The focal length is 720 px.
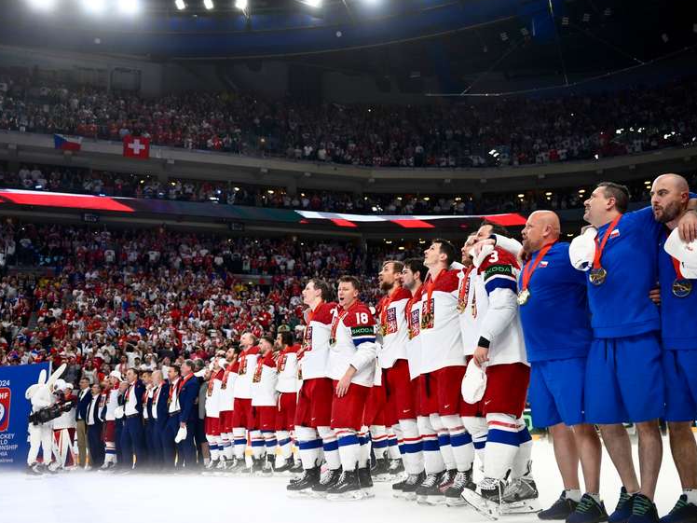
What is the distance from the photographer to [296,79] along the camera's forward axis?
133 ft

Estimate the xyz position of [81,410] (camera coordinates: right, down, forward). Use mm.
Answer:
(-5682, 3175, 15529)

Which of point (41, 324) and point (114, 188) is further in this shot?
point (114, 188)

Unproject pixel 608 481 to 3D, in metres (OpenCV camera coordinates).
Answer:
(2.68, 2.27, 7.43)

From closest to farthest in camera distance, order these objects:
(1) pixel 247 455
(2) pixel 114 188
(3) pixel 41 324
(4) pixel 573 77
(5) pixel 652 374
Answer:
(5) pixel 652 374
(1) pixel 247 455
(3) pixel 41 324
(2) pixel 114 188
(4) pixel 573 77

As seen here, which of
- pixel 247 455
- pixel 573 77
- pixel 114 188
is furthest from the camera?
pixel 573 77

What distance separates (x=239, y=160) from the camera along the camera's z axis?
35036 millimetres

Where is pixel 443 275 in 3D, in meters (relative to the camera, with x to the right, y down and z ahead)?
(0.86, 0.13, 6.57)

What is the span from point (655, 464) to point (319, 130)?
115ft

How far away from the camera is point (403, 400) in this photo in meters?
6.99

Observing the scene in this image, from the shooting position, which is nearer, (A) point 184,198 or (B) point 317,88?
(A) point 184,198

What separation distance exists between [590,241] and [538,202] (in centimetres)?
3253

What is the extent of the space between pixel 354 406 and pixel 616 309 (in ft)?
10.5

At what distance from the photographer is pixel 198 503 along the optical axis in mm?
6913

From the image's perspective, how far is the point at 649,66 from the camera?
3759 centimetres

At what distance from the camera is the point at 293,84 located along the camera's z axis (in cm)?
4055

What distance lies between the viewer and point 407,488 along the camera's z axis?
22.2 feet

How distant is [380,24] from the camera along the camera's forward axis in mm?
31307

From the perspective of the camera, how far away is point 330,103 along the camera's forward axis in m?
40.1

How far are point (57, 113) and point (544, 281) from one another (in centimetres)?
3249

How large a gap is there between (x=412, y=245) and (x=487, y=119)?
26.2 ft

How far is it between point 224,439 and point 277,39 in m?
25.1
